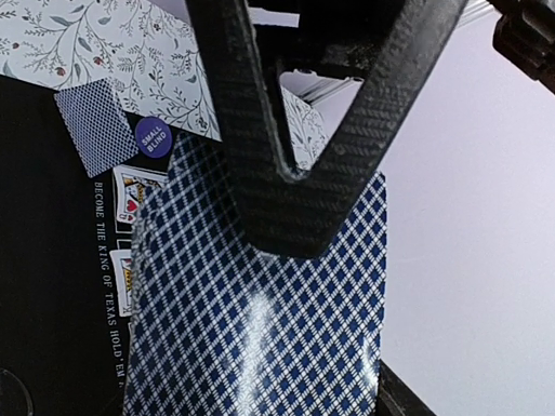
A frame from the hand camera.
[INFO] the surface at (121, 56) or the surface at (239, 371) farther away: The surface at (121, 56).
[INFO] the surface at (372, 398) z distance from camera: 0.075 m.
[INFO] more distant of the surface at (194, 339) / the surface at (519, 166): The surface at (519, 166).
